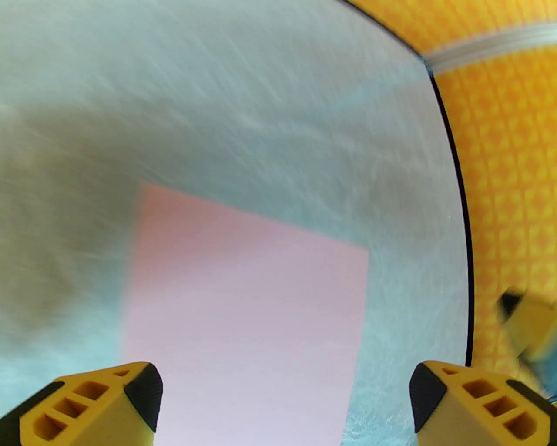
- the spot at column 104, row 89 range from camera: 129 mm.
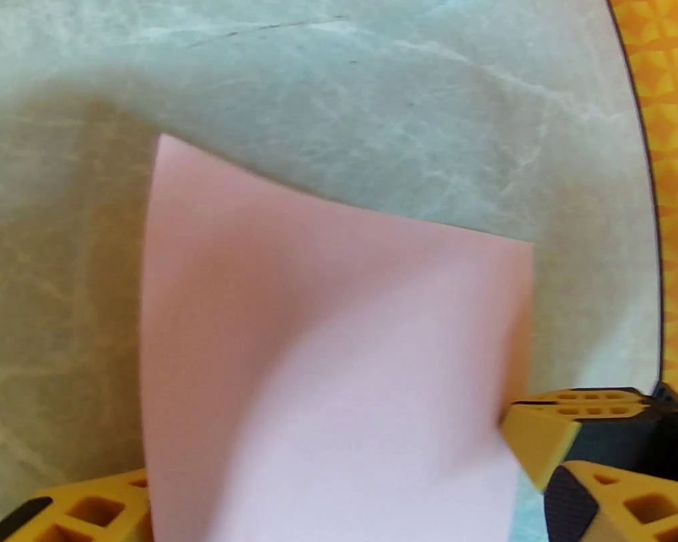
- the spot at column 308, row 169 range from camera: 125 mm.
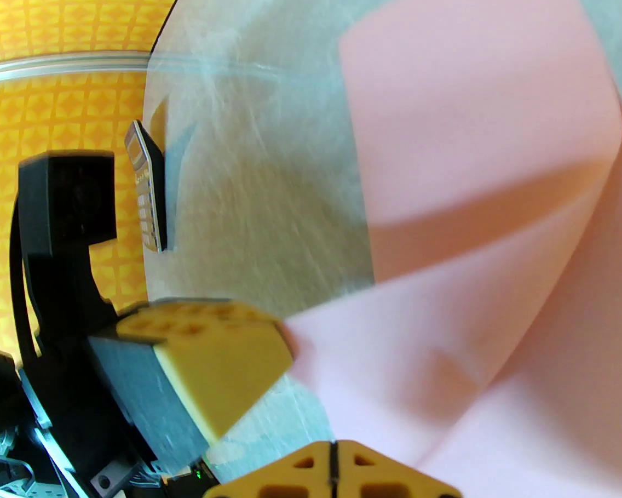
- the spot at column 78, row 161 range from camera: 126 mm.
